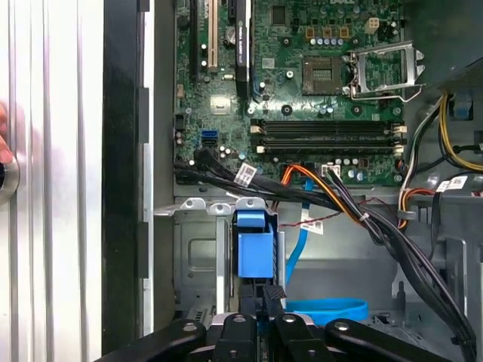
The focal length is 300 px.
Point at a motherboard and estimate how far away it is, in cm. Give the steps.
Pixel: (277, 90)
Endpoints: (175, 89), (403, 93)
Size in pixels = sqrt((403 - 175)^2 + (93 - 89)^2) = 228 px
Real size: about 24.0 cm
Depth = focal length * real size / size in pixels = 300 * 24.0 / 228 = 31.6 cm
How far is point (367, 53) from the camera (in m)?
0.325
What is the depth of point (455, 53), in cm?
25.5
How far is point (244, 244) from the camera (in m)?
0.180
